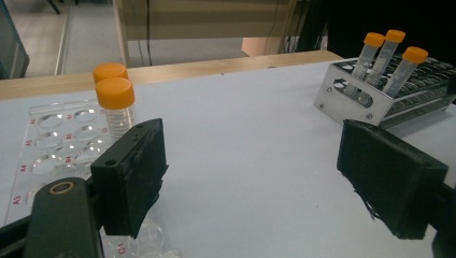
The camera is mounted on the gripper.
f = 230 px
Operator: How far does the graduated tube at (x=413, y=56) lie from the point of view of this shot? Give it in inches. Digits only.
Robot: 10.2
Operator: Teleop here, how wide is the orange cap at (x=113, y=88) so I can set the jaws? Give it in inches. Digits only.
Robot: 0.8
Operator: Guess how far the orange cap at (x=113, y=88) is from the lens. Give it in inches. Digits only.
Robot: 5.3
